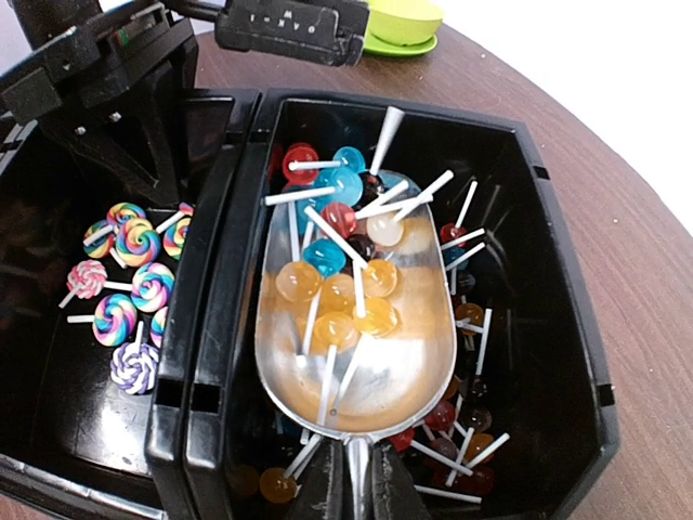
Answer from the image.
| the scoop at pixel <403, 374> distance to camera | 11 cm. |
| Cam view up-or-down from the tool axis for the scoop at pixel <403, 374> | Up. |
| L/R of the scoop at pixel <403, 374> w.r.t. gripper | Right. |
